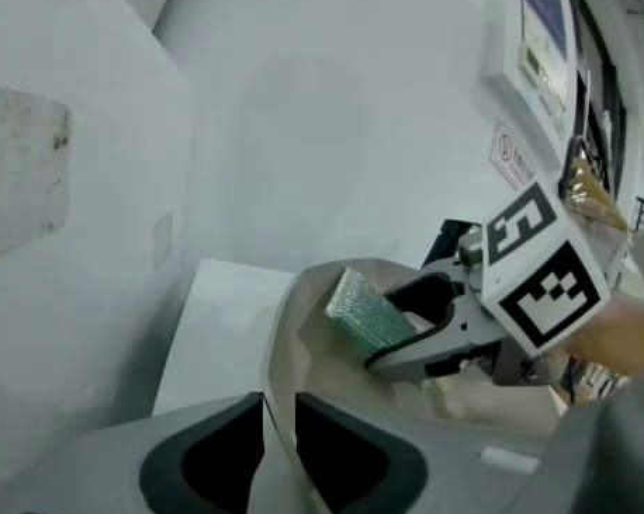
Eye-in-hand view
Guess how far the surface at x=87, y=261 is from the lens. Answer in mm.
88 mm
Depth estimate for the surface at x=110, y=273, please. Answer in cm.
11.5 cm
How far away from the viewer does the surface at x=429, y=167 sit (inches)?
15.1 in
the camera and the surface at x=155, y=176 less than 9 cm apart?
no
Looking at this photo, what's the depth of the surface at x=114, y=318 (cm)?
12.2 cm
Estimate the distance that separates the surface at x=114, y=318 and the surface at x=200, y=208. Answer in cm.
19.8 cm
